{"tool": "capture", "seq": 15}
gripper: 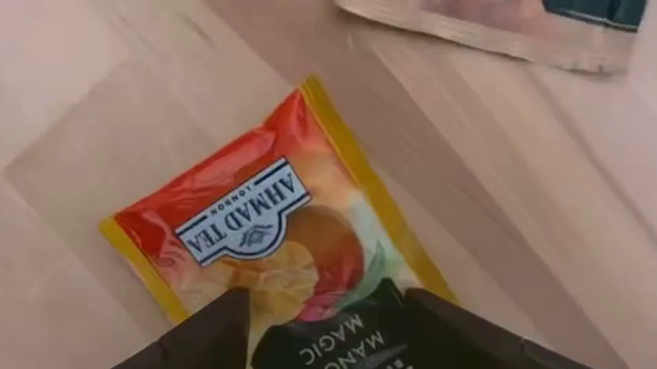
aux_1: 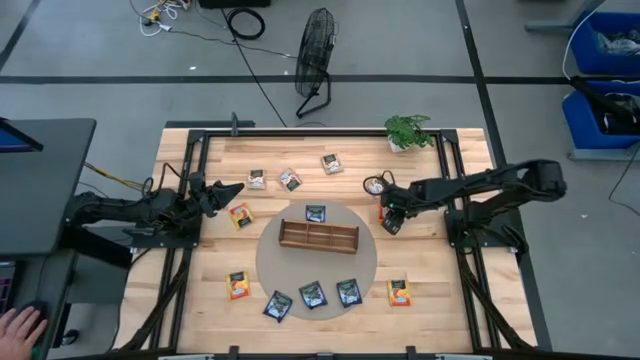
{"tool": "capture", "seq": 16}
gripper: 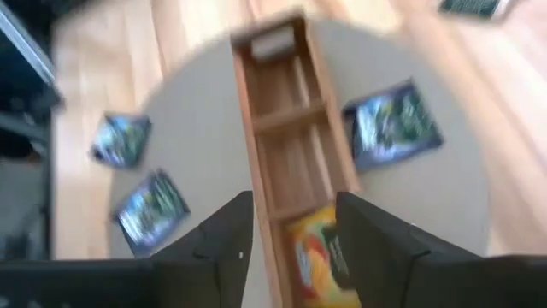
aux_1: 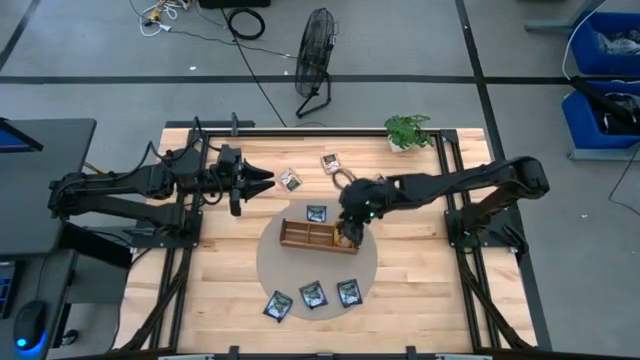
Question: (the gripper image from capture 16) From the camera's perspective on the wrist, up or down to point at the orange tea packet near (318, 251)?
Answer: Down.

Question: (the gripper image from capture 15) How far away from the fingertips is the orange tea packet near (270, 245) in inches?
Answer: 0.9 inches.

